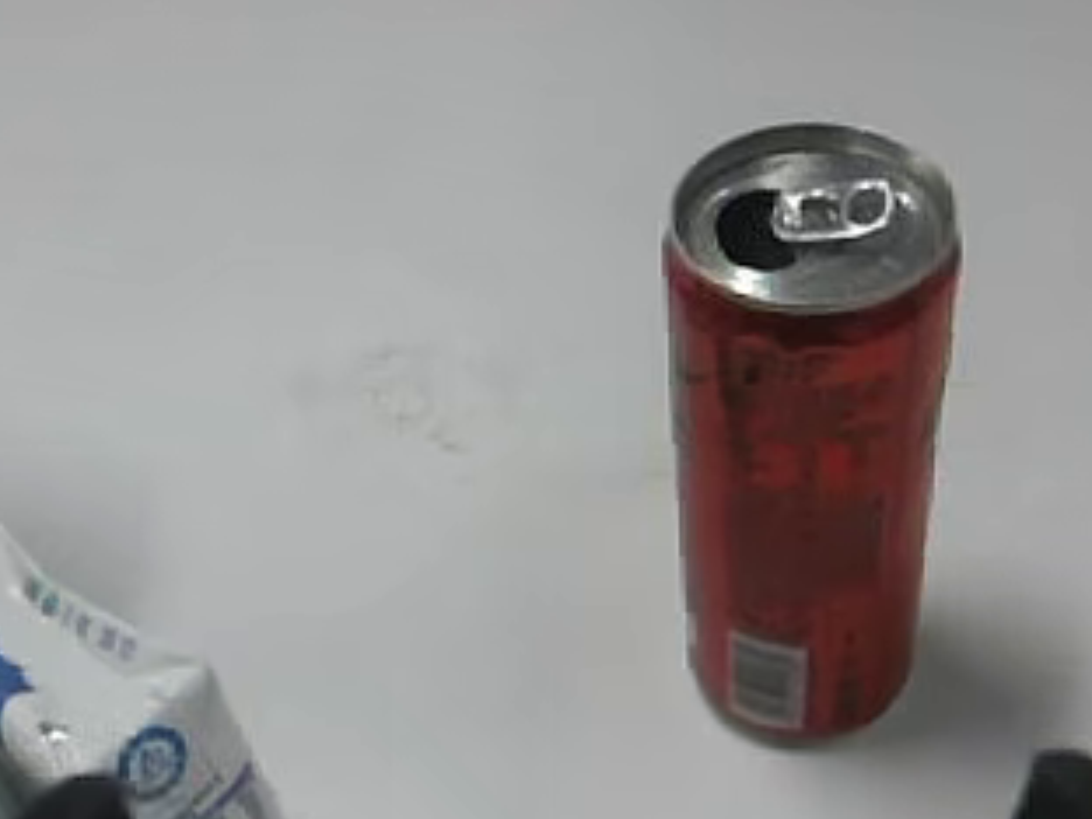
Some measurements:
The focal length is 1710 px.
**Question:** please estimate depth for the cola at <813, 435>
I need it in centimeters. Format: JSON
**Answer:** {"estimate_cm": 32.8}

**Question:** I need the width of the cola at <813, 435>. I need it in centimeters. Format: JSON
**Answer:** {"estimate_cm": 5.2}

